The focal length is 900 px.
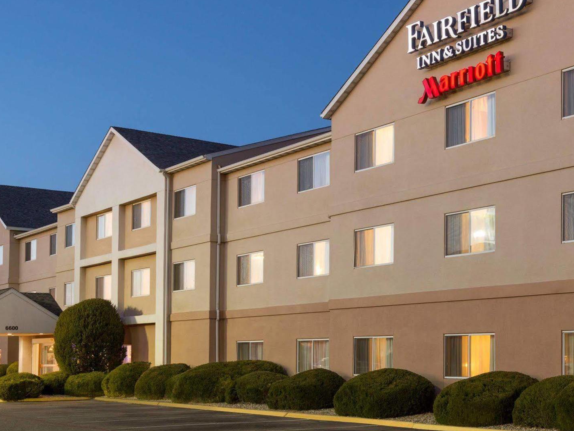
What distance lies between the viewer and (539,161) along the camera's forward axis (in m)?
23.0

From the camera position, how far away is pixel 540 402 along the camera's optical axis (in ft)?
65.3

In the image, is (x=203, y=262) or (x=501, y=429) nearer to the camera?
(x=501, y=429)

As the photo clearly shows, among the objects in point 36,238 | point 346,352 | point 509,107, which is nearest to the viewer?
point 509,107

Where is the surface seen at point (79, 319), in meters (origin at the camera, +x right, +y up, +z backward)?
(-9.33, -4.64, -40.57)

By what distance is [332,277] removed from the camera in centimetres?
2981

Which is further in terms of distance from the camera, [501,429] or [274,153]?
[274,153]

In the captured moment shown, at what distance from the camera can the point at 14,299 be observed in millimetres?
44528

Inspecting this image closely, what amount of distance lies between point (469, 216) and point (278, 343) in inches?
434

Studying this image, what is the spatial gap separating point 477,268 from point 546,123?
171 inches

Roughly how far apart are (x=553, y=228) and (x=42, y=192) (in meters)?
46.7

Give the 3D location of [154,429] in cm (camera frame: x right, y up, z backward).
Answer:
(-327, -528, -2248)

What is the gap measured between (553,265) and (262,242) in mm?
14491

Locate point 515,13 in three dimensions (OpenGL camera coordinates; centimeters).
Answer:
(604, 533, -2387)

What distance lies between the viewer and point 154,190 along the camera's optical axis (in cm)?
4005

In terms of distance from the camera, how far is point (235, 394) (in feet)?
100

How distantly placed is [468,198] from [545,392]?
6.66m

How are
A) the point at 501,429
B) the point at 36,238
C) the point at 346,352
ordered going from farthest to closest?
the point at 36,238 > the point at 346,352 > the point at 501,429

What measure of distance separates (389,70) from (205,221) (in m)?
12.1

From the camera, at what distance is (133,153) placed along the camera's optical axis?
137 ft

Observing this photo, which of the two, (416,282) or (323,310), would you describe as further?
(323,310)

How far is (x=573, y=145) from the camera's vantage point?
872 inches

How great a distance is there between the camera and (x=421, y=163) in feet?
87.3
